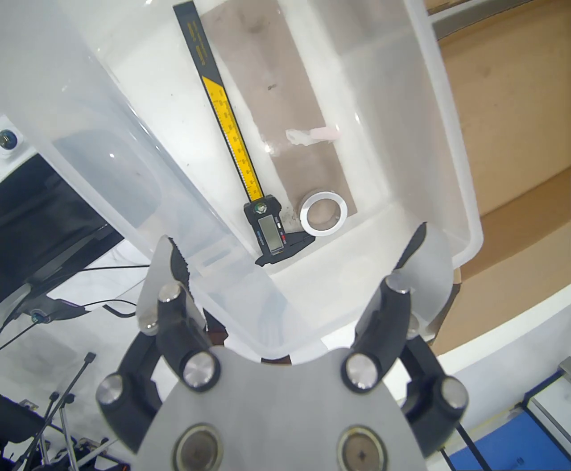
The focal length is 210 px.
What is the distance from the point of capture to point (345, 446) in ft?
0.147

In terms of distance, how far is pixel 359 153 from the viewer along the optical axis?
0.210m

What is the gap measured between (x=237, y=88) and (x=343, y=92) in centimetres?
9.2

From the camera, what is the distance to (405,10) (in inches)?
3.69

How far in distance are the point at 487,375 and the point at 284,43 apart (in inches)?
127.69

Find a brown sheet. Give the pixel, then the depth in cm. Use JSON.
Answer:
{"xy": [277, 88], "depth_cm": 17.8}

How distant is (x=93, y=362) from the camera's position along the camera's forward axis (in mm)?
1162

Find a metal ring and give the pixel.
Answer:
[308,212]

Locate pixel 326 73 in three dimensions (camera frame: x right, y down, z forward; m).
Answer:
(0.035, -0.131, 0.177)

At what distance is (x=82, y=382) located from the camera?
1224mm

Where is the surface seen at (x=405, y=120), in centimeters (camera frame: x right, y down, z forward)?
(8.5, -7.5, 14.7)

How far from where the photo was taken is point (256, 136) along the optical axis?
193 mm

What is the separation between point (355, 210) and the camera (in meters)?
0.236

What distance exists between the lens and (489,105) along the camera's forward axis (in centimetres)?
20.2

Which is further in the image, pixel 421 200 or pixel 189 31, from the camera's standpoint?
pixel 421 200

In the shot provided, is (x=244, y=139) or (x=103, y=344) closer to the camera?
(x=244, y=139)

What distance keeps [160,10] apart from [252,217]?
0.179 metres

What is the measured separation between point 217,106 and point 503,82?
0.280 m

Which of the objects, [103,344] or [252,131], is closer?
[252,131]
